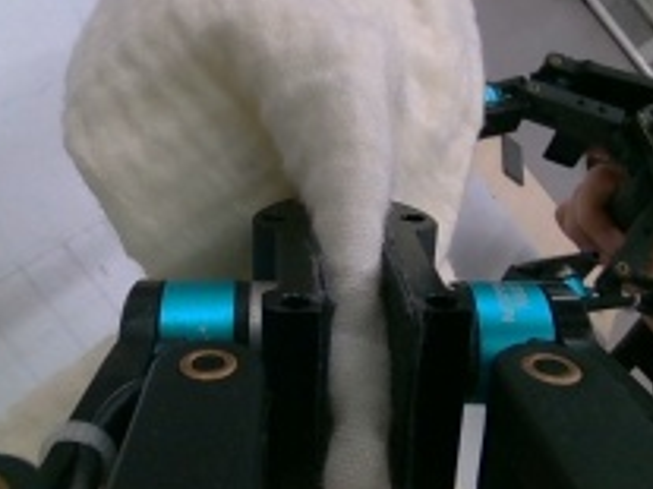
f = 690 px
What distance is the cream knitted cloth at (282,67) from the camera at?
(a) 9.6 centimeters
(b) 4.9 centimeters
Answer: a
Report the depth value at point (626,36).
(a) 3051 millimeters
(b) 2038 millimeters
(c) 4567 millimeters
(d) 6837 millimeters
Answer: a
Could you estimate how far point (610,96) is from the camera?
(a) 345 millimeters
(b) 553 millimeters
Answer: a
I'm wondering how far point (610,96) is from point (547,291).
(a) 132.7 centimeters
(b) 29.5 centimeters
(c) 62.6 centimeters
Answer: b
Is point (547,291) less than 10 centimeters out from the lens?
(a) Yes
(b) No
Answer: a
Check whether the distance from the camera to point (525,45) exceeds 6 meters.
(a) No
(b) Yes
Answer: a
